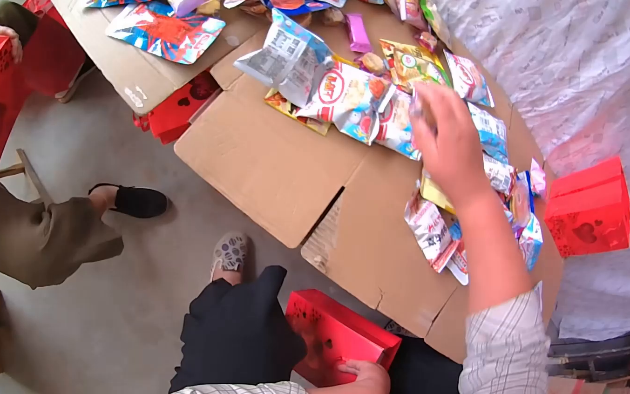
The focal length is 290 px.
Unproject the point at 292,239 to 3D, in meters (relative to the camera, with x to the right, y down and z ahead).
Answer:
(-0.031, 0.058, 0.389)

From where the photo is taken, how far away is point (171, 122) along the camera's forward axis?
0.53 metres

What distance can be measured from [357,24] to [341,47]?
0.216 feet

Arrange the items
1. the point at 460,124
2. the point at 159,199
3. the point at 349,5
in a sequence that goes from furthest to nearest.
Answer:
the point at 159,199 → the point at 349,5 → the point at 460,124

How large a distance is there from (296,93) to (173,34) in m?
0.22

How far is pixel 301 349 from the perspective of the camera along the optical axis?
0.39 meters

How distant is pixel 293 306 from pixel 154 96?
0.50 meters

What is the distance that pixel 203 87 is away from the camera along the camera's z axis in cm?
56.9

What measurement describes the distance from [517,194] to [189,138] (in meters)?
0.63

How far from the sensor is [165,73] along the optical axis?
0.35m

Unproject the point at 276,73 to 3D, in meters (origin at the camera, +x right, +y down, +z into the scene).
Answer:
(-0.051, -0.167, 0.361)

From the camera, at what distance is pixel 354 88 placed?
389 millimetres

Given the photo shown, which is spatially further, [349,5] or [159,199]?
[159,199]

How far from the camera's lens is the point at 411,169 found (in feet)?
1.46

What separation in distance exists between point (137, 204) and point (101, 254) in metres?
0.31

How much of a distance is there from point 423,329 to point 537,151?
643 mm

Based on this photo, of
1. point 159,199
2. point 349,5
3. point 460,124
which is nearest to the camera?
point 460,124

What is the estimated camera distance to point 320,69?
408mm

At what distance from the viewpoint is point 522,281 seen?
0.884 feet

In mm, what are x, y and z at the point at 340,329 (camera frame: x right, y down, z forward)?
(52, 256, 511)

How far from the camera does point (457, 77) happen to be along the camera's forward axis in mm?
513
